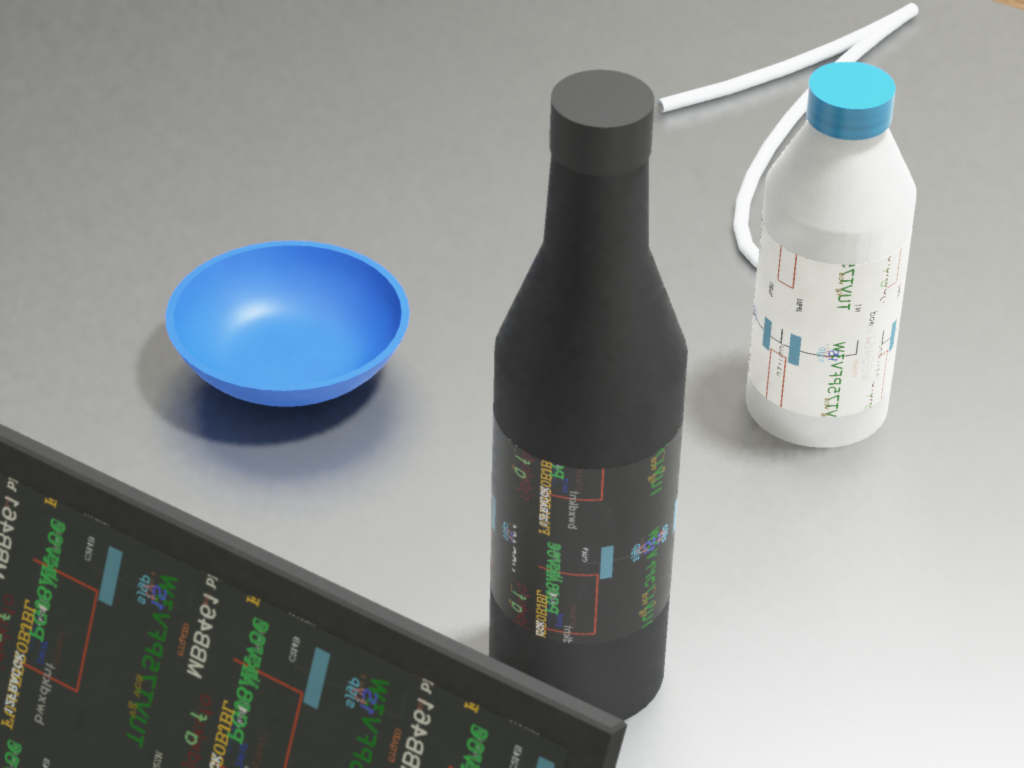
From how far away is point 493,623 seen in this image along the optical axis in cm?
93.7

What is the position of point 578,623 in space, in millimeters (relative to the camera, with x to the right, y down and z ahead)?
(21, 77, 908)

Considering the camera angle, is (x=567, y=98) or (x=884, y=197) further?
(x=884, y=197)

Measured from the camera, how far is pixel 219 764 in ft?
2.306

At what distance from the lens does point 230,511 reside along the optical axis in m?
1.019

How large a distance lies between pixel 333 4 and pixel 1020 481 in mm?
420

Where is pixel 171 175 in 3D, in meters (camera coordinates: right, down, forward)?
(-0.142, -0.087, 1.180)

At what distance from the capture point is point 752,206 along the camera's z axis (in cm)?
117.0

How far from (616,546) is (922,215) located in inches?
13.14

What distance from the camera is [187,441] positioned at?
1.048 metres

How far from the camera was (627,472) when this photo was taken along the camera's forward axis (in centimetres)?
87.0

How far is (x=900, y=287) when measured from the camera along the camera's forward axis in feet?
3.354

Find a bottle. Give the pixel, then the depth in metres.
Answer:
[589,418], 0.853 metres

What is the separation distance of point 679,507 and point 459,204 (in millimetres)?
203

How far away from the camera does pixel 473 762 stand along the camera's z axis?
665mm

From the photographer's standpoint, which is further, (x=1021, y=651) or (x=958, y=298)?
(x=958, y=298)

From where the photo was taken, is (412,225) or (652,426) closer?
(652,426)

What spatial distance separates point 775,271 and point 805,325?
0.023m
